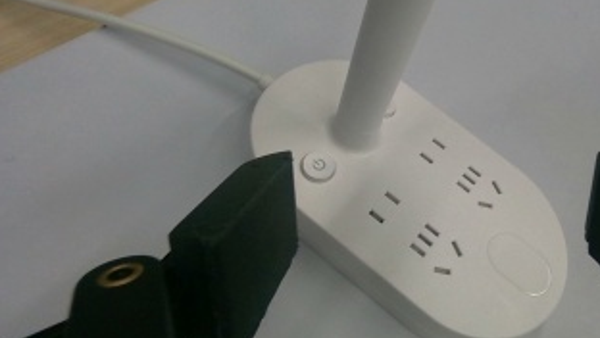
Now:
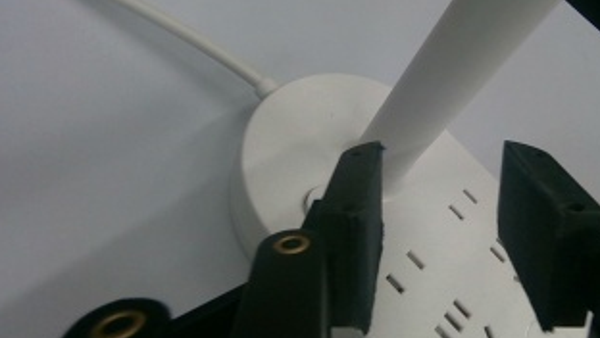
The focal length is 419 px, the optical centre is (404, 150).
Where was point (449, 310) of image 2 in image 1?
[421, 231]
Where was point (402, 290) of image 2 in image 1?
[383, 221]
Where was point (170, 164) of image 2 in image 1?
[203, 152]
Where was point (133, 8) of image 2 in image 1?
[156, 37]
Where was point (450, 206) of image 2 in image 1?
[421, 153]
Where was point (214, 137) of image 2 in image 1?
[233, 127]
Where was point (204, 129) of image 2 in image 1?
[225, 122]
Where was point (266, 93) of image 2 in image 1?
[265, 86]
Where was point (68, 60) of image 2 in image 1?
[118, 86]
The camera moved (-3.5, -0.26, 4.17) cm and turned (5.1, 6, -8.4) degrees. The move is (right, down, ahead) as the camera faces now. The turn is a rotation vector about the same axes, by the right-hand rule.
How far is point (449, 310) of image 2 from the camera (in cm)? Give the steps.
Match in image 1: (421, 231)
Lens distortion: small
Corrected for the turn = (421, 231) rotated by (-5.1, -6, 8.4) degrees = (362, 269)
Shift in x = 362 - 449 = -87 px
Pixels from centre = 362 - 404 = -42 px
Depth = (focal length · move right - pixels from centre · move ahead) / shift = (419 · (-3.5) - (-42) · 4.17) / (-87) = (-1466.5 - (-175.14)) / (-87) = -1291.36 / (-87) = 14.8 cm
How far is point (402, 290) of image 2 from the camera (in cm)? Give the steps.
Match in image 1: (383, 221)
Lens distortion: small
Corrected for the turn = (383, 221) rotated by (-5.1, -6, 8.4) degrees = (325, 254)
Shift in x = 325 - 402 = -77 px
Pixels from centre = 325 - 404 = -79 px
Depth = (focal length · move right - pixels from centre · move ahead) / shift = (419 · (-3.5) - (-79) · 4.17) / (-77) = (-1466.5 - (-329.43)) / (-77) = -1137.07 / (-77) = 14.8 cm
